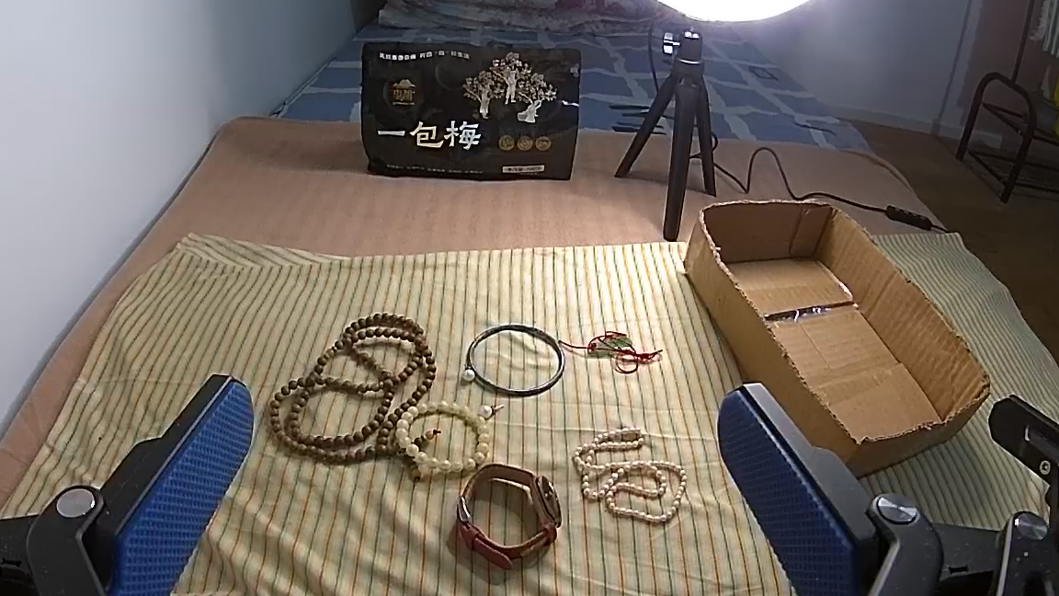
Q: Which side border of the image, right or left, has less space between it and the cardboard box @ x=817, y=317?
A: right
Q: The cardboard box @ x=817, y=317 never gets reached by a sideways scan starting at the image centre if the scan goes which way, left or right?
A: left
